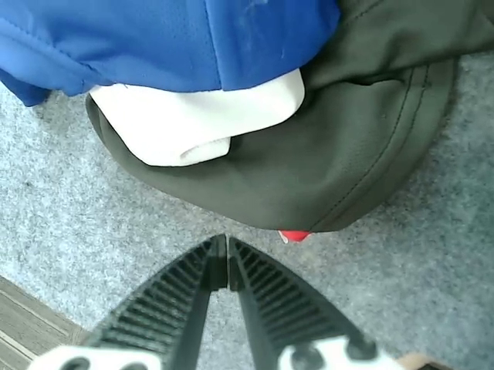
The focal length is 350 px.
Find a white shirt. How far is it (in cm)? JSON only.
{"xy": [194, 116], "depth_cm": 14.8}
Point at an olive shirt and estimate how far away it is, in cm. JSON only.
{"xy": [332, 146], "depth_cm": 15.2}
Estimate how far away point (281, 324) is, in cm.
8.7
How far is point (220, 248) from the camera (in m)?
0.128
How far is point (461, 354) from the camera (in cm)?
16.9
